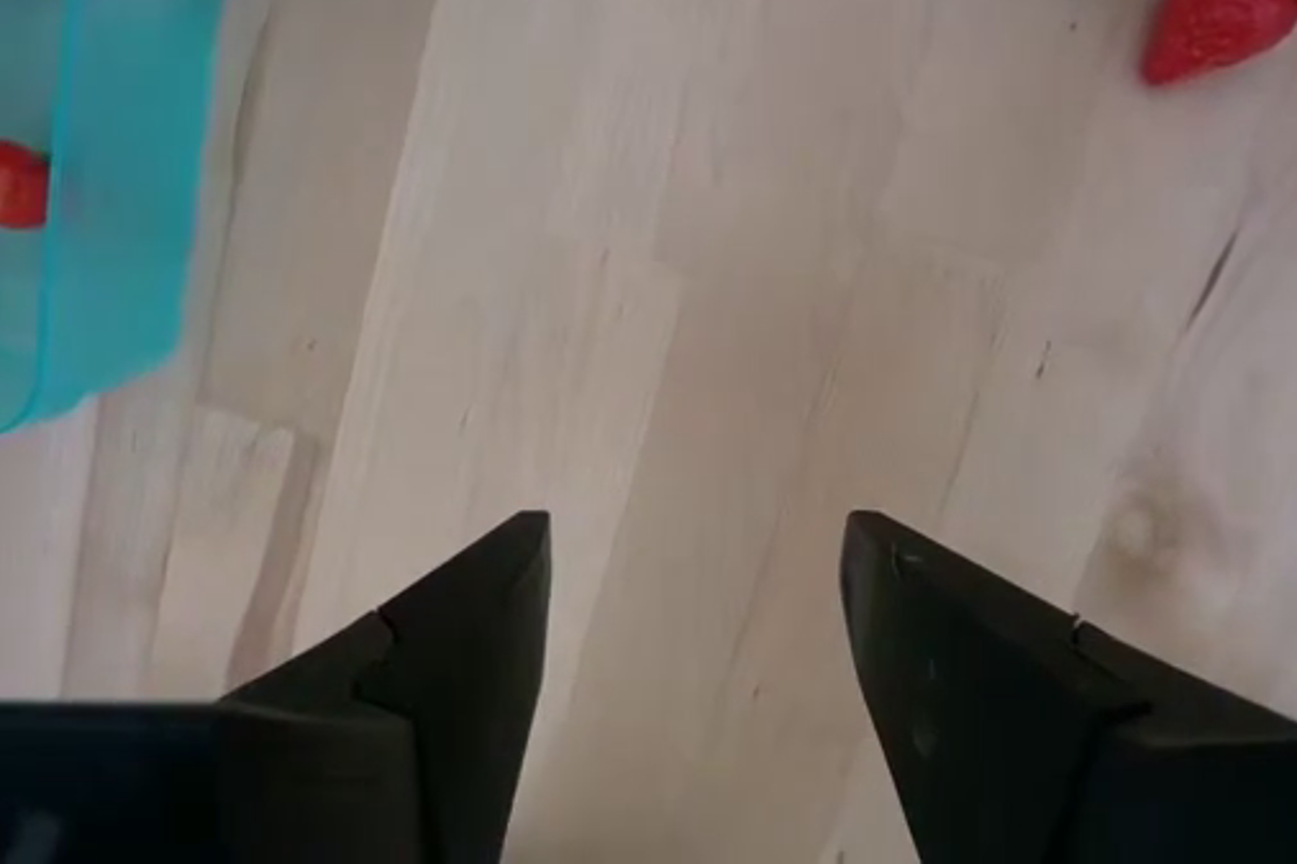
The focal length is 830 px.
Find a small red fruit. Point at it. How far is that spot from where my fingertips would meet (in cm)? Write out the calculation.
Where the fingertips would meet: pixel (694, 558), depth ~ 11.0 cm
Small red fruit: pixel (8, 170), depth ~ 24.2 cm
Ahead = object depth - fingertip depth = 24.2 - 11.0 = 13.2 cm
Right of the fingertips ~ -19.0 cm
Down from the fingertips ~ -9.1 cm
Distance = sqrt(ahead**2 + right**2 + down**2) = sqrt(13.2**2 + (-19.0)**2 + (-9.1)**2) = 24.9 cm
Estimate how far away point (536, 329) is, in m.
0.255
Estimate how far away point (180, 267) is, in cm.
25.8
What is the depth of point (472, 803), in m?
0.074
